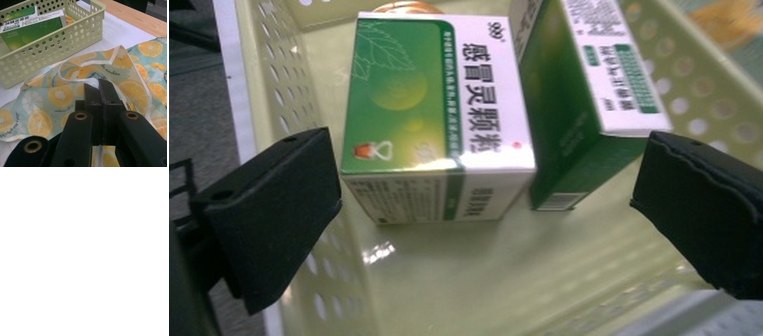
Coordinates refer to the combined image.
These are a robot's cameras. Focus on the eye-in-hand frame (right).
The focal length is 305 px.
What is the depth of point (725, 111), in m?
0.149
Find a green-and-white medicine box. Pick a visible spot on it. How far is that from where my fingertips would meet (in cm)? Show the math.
Where the fingertips would meet: at (479, 155), depth ≈ 10.8 cm
Green-and-white medicine box: at (437, 118), depth ≈ 12.3 cm
Ahead = object depth - fingertip depth = 12.3 - 10.8 = 1.5 cm
Right of the fingertips ≈ -1.6 cm
Down from the fingertips ≈ -1.6 cm
Distance = √(ahead² + right² + down²) = √(1.5² + (-1.6)² + (-1.6)²) = 2.7 cm
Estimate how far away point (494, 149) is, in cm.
12.0
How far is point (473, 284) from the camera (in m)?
0.170
